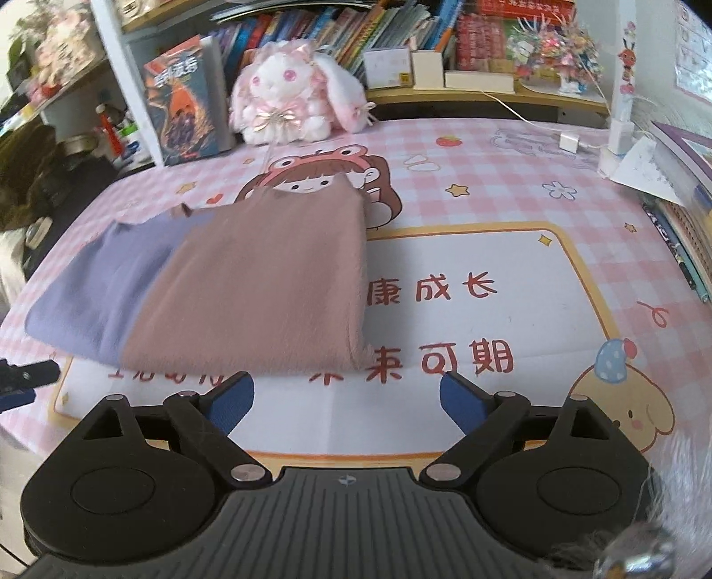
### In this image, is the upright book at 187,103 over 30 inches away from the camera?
no

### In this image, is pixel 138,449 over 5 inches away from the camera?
no

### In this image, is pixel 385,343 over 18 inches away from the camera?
no

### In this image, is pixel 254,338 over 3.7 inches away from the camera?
yes

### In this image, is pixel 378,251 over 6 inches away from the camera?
yes

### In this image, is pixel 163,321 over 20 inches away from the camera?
no

